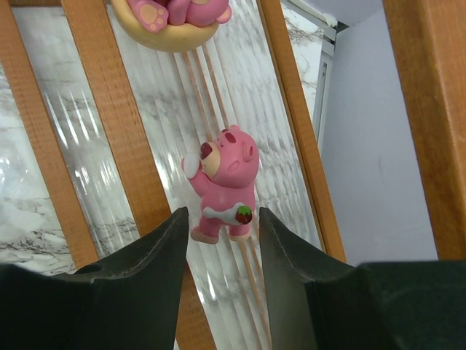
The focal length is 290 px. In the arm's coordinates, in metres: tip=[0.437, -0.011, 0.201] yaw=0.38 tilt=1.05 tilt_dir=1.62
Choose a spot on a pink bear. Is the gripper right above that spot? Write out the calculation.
Pink bear: pixel (222, 183)
Going straight down, the gripper lands at: (223, 214)
Offset right in the image ≈ -0.001 m
Offset up in the image ≈ 0.016 m
Image right, in the arm's axes = (cos(yaw), sin(yaw)) = (cos(0.38), sin(0.38)) = (0.929, 0.371)
Image up, in the arm's axes = (-sin(yaw), cos(yaw)) = (-0.371, 0.929)
Move = offset right × image right + offset up × image up = -0.001 × (0.929, 0.371) + 0.016 × (-0.371, 0.929) = (-0.007, 0.014) m
New position = tip + move = (0.437, -0.011) + (-0.007, 0.014) = (0.430, 0.003) m
Length of the move = √((-0.007)² + 0.014²) = 0.016 m
Lined up (within 0.02 m)? 0.016 < 0.02, so yes
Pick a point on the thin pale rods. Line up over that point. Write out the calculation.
Thin pale rods: pixel (215, 85)
Going straight down, the gripper lands at: (223, 214)
Offset right in the image ≈ 0.080 m, after correcting for the viewing angle (in raw pixels, the point is left of the landing spot)
Offset up in the image ≈ 0.148 m
Image right, in the arm's axes = (cos(yaw), sin(yaw)) = (cos(0.38), sin(0.38)) = (0.929, 0.371)
Image up, in the arm's axes = (-sin(yaw), cos(yaw)) = (-0.371, 0.929)
Move = offset right × image right + offset up × image up = 0.080 × (0.929, 0.371) + 0.148 × (-0.371, 0.929) = (0.019, 0.167) m
New position = tip + move = (0.437, -0.011) + (0.019, 0.167) = (0.456, 0.156) m
Length of the move = √(0.019² + 0.167²) = 0.168 m
Lined up before moving (within 0.02 m)? 0.168 ≥ 0.02, so no
